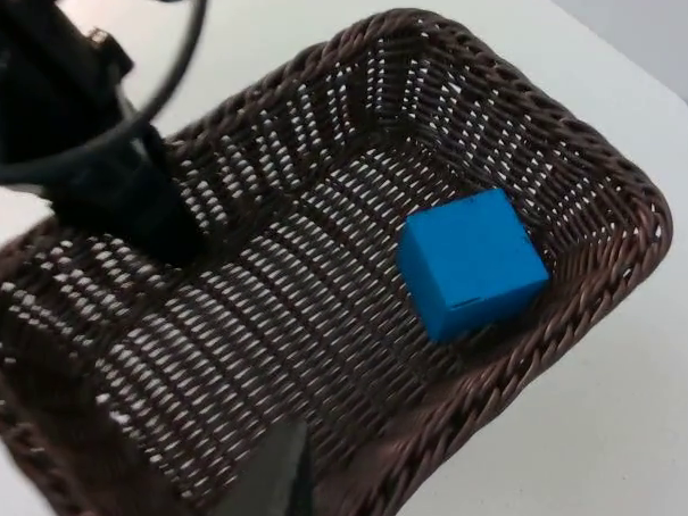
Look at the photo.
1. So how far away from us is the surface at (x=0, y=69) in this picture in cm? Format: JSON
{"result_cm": 24.9}
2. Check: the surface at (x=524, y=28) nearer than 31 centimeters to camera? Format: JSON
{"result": false}
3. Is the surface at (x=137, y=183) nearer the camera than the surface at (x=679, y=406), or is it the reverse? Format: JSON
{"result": "surface at (x=137, y=183)"}
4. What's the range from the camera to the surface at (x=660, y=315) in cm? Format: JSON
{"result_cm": 50.7}
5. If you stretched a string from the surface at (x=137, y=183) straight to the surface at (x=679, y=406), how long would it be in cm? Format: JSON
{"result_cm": 38.1}
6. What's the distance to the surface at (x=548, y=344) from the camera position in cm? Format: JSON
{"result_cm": 31.4}
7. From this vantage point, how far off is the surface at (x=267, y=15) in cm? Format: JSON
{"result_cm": 66.9}
